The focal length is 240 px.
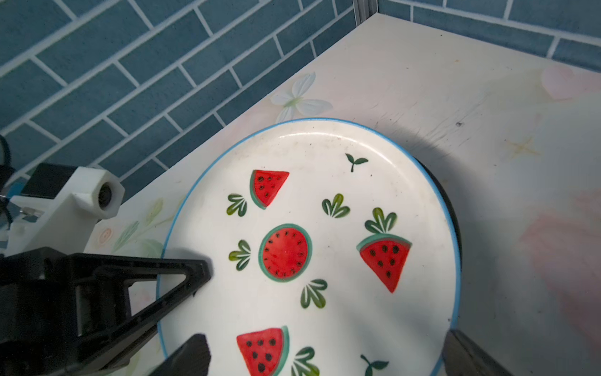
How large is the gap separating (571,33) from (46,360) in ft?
1.67

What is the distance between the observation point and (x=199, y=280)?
8.17 inches

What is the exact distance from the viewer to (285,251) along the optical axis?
0.661 ft

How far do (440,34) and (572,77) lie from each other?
17.0 centimetres

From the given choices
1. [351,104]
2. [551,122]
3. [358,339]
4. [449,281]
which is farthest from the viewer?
[351,104]

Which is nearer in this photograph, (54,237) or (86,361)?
(86,361)

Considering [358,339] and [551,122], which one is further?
[551,122]

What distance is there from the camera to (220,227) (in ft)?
0.76

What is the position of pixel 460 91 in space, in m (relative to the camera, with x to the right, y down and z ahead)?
(0.191, -0.107, 0.279)

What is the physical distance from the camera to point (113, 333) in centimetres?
14.7

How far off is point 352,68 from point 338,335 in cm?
35.4

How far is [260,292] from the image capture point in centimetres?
19.3

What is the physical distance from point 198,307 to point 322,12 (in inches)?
18.99

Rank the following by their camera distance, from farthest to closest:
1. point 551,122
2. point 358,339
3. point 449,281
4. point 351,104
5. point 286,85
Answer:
point 286,85, point 351,104, point 551,122, point 358,339, point 449,281

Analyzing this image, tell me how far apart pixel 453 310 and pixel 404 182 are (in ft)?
0.29

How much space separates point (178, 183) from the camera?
37.8 centimetres

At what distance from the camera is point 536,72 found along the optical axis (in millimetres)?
253

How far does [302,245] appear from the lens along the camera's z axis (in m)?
0.20

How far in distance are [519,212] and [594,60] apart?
0.21 meters

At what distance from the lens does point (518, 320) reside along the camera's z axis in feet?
0.49

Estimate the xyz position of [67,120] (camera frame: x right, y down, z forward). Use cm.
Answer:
(-31.0, -8.2, 36.1)

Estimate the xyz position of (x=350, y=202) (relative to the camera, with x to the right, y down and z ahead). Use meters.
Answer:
(0.043, 0.012, 0.197)

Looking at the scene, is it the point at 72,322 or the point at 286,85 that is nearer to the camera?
the point at 72,322
